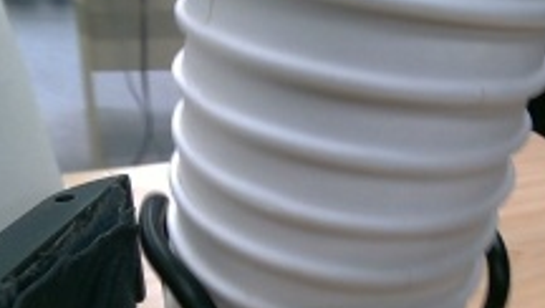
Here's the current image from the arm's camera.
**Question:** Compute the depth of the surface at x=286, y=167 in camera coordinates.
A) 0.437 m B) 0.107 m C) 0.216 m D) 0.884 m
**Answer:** B) 0.107 m

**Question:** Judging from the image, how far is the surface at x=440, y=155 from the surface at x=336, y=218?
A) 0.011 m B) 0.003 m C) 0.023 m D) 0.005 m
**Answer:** C) 0.023 m

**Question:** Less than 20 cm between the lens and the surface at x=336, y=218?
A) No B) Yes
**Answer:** B) Yes

